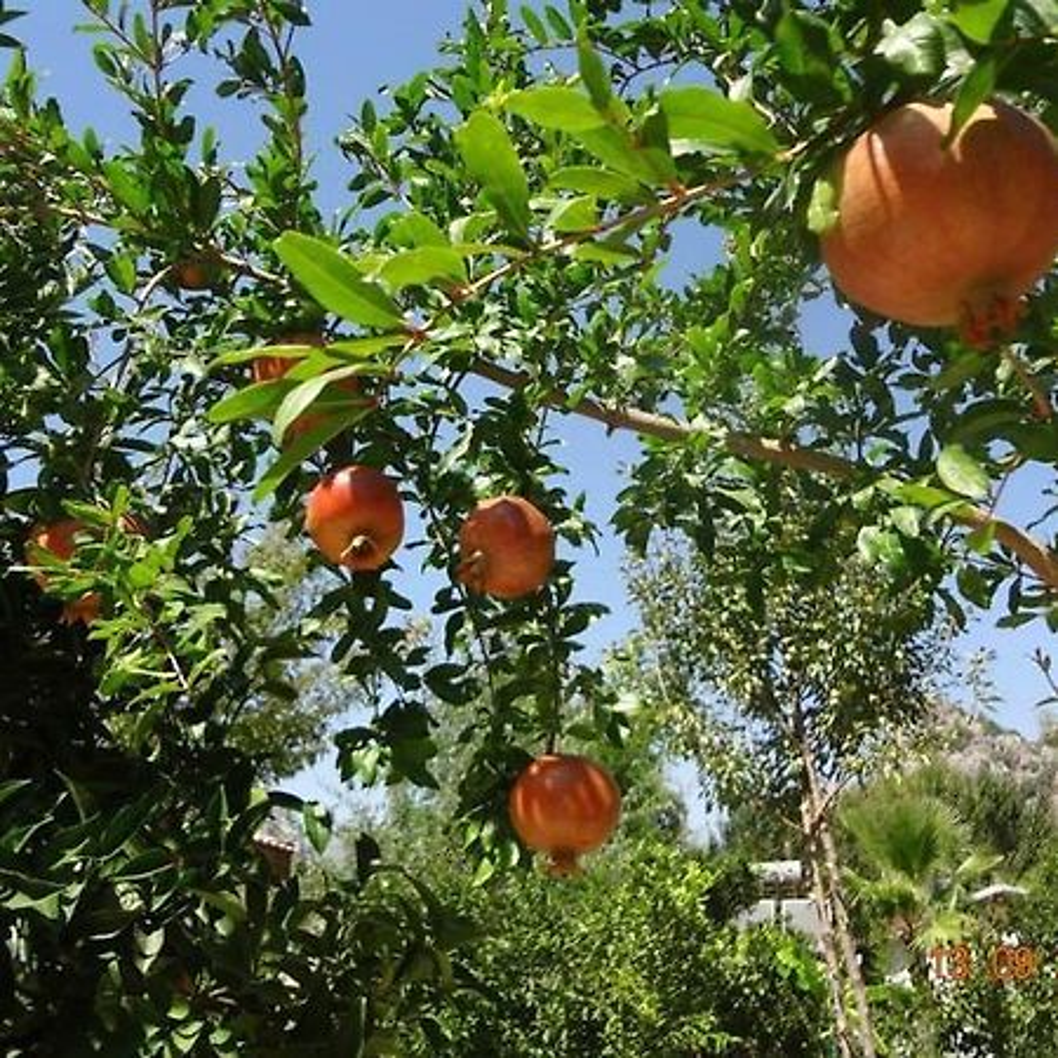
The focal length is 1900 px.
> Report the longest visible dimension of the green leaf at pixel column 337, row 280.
2.5 in
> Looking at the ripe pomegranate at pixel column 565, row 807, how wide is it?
3.4 in
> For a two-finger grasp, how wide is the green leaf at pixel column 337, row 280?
0.9 in
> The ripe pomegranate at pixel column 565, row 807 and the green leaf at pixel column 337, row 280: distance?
24.4 in
